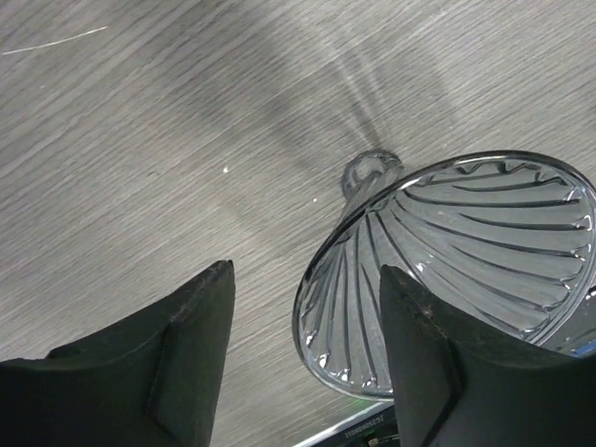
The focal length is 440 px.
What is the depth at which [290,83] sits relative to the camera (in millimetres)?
179

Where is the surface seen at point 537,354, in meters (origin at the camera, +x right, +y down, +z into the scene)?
(0.039, 0.021, 0.069)

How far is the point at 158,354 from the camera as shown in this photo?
0.079 m

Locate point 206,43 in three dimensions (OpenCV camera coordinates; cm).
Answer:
(-3.5, -6.8, 16.5)

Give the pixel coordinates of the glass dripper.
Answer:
(480, 236)

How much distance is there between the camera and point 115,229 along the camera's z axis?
8.03 inches

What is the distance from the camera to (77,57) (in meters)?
0.160

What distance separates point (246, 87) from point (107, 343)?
0.125 m

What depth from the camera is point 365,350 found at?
6.72 inches

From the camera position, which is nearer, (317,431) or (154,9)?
(154,9)

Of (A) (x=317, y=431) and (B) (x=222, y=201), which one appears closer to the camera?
(B) (x=222, y=201)

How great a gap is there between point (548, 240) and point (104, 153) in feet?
0.573

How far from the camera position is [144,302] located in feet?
0.759

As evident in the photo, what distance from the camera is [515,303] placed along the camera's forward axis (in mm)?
169

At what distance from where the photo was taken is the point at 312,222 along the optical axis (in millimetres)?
220

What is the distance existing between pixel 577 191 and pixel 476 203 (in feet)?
0.111

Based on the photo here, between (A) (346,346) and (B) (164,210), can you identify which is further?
(B) (164,210)

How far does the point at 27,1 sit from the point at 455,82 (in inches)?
6.58
